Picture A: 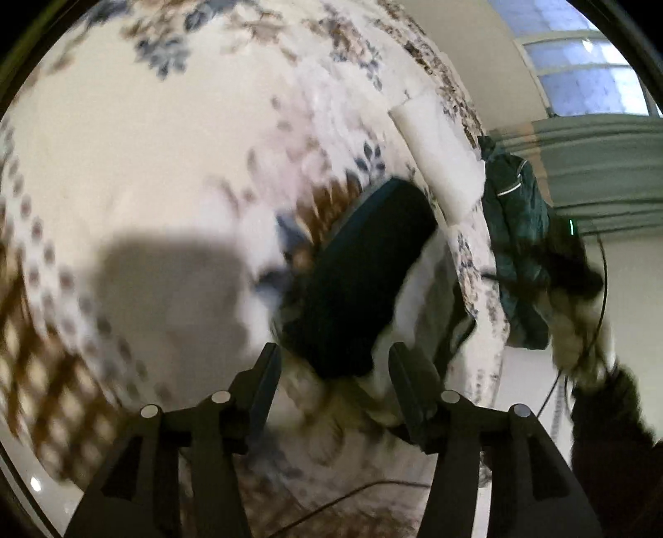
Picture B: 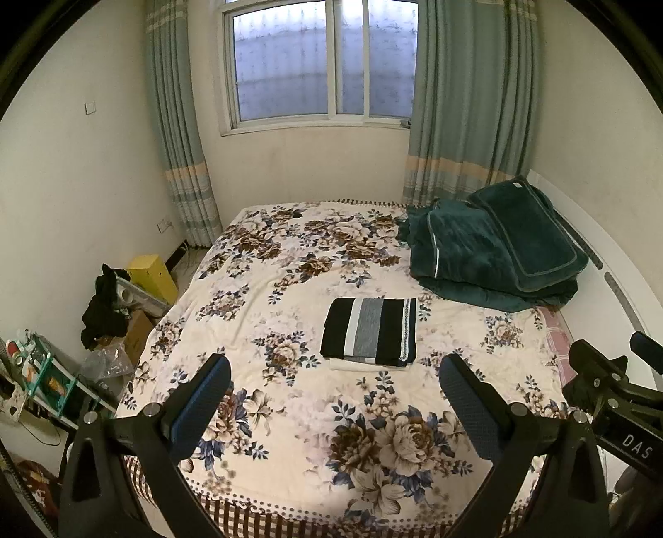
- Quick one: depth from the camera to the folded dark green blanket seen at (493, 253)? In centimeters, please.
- That's 84.2cm.
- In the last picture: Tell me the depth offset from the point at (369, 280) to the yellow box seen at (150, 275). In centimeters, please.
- Roughly 21.4cm farther from the camera.
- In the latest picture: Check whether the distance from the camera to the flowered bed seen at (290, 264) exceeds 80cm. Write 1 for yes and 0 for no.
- 1
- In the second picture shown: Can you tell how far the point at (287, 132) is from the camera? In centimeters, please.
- The camera is 134.5cm from the point at (287, 132).
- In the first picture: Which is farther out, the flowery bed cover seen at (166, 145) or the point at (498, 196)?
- The point at (498, 196) is deeper.
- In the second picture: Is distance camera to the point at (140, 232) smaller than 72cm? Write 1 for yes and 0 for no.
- 0
